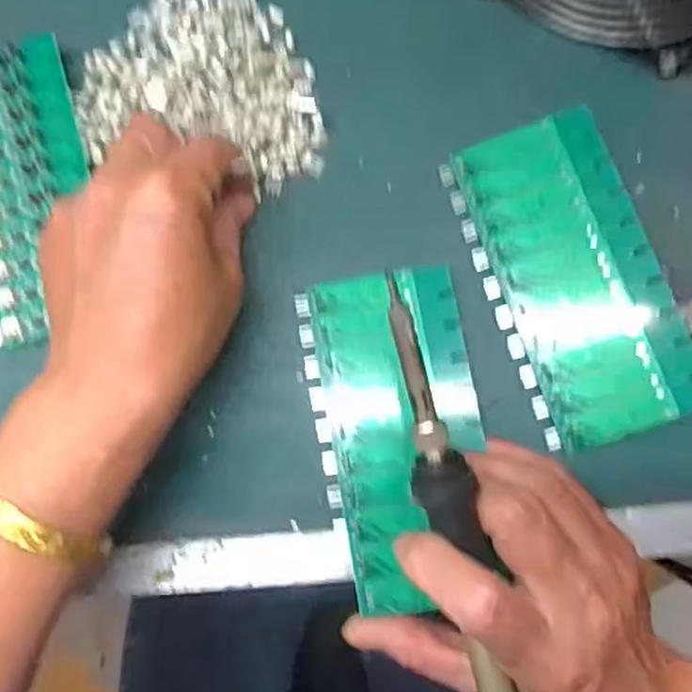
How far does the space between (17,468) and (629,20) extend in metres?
0.30

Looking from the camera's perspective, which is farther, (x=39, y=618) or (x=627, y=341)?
(x=627, y=341)

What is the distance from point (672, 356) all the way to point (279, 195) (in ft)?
0.60

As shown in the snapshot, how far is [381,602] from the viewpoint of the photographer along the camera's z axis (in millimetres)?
289

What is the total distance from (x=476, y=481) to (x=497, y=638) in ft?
0.17

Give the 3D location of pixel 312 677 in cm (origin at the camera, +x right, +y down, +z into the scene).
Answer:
(-2.2, 20.0, 43.0)

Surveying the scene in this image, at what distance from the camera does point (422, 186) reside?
0.33 meters

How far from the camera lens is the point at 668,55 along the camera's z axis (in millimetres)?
319

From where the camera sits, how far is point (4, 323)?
1.012 ft

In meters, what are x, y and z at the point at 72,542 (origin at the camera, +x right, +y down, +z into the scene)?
(-0.093, 0.066, 0.232)

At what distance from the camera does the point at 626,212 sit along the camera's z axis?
12.17 inches

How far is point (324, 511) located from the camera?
30.3 cm

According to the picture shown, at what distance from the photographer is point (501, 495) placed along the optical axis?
0.25 m

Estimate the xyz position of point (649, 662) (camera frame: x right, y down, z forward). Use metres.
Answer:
(0.114, 0.120, 0.281)

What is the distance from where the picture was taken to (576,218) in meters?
0.31

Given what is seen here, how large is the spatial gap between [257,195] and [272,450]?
0.12 meters

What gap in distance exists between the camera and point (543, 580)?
250mm

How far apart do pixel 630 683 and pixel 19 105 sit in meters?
0.35

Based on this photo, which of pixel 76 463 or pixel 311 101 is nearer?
pixel 76 463

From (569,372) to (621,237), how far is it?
0.06 m

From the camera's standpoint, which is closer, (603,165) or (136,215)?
(136,215)
